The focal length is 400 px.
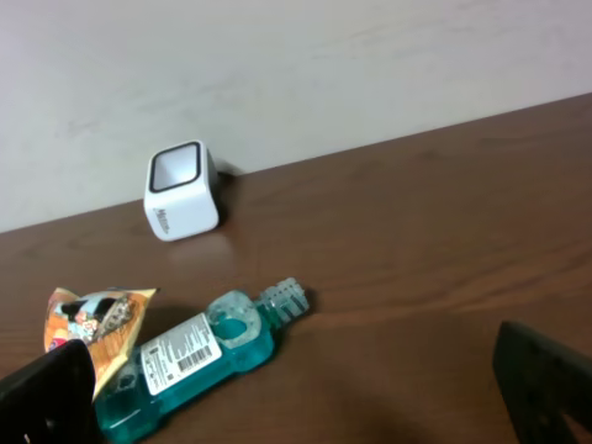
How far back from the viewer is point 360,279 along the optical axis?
0.361 m

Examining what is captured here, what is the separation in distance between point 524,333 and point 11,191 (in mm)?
803

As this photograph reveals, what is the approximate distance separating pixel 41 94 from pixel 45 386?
2.091ft

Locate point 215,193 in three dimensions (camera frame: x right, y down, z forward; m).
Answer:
(-0.105, -0.038, 0.517)

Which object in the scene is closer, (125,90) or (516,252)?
(516,252)

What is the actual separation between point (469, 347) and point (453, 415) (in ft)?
0.171

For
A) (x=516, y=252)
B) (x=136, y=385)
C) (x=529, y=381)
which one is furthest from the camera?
(x=516, y=252)

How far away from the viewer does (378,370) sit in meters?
0.279

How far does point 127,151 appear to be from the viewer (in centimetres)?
61.6

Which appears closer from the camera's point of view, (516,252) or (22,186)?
(516,252)

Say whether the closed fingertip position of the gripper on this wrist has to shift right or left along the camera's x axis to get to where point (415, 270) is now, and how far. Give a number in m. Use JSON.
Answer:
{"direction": "right", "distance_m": 0.107}

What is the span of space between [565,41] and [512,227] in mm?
297

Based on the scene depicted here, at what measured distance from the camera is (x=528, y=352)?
0.083 metres

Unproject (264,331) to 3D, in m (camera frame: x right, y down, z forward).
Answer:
(-0.024, 0.082, 0.299)

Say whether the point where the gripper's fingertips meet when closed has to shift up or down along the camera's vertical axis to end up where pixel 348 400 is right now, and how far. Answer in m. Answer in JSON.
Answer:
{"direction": "down", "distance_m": 0.084}

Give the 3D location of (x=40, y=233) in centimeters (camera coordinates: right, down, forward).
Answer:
(-43.7, 2.0, 66.3)

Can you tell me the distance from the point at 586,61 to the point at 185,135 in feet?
1.774

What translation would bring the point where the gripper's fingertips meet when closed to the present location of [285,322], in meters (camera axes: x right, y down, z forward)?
(-0.005, 0.049, 0.237)

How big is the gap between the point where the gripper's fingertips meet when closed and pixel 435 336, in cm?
22.6

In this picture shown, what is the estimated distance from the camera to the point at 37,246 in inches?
24.46

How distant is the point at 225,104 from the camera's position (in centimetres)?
56.6

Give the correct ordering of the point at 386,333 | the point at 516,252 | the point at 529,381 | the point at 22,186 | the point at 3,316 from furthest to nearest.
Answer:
the point at 22,186 → the point at 3,316 → the point at 516,252 → the point at 386,333 → the point at 529,381

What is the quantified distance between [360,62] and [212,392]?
43.2 cm

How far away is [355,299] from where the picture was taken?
0.342 meters

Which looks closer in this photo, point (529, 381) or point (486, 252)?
point (529, 381)

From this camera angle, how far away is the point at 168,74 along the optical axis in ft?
1.798

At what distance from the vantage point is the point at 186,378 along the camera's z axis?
27.3 centimetres
